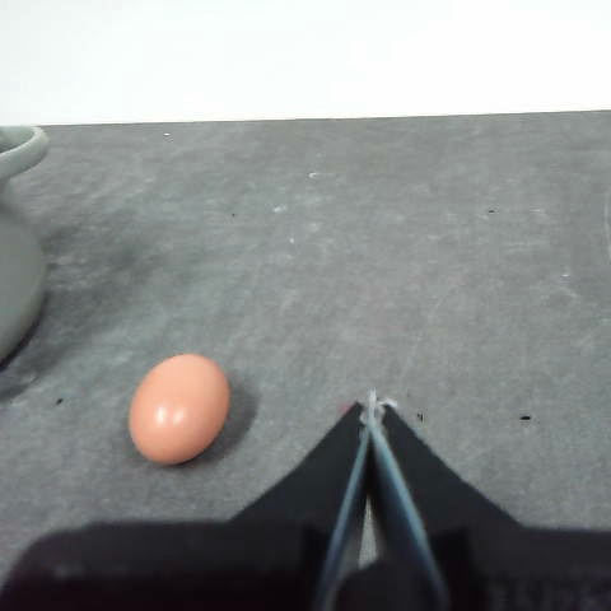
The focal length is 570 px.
### Need the left-right offset of the egg near 178,409 wrt the fingertips. Report lengths in centimetres.
left by 8.9 cm

### What's the approach distance from the fingertips to the egg near 178,409? Report lengths in centimetres.
around 10.9 cm

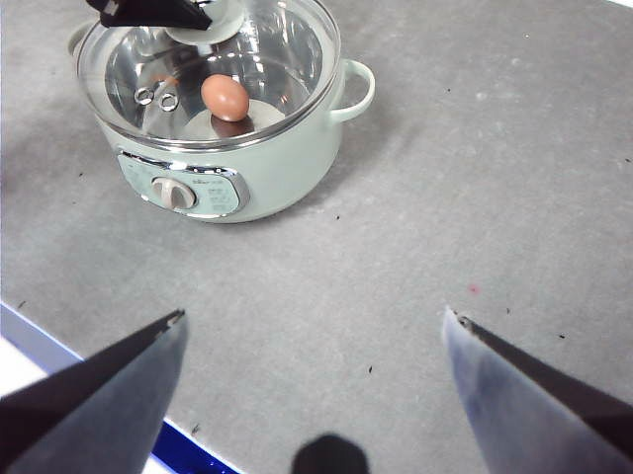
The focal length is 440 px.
### Need the left-right offset of the lid near 288,59 wrt the fingertips. Report lengths in centimetres.
left by 3.8 cm

### What's the approach distance from the fingertips to the pot near 288,148? Report lengths in centimetres.
around 27.9 cm

